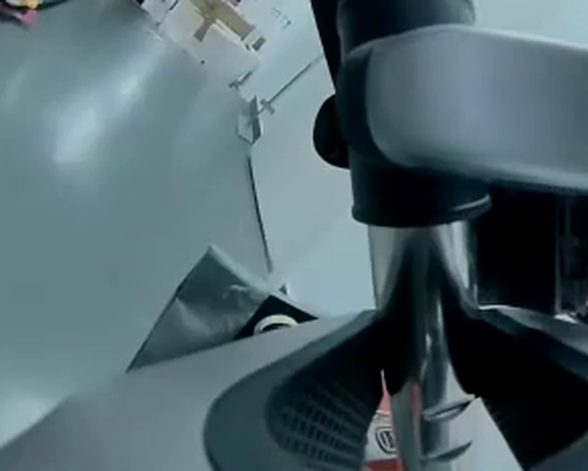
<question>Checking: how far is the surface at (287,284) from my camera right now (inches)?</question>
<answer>41.4 in.</answer>
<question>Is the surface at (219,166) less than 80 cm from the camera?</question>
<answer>no</answer>
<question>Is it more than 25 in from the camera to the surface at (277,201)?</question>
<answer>yes</answer>
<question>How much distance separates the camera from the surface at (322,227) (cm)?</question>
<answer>Somewhere near 99.3 cm.</answer>
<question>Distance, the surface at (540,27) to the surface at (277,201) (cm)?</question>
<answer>Approximately 114.8 cm.</answer>
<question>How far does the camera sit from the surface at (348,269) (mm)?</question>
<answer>It's about 844 mm away.</answer>
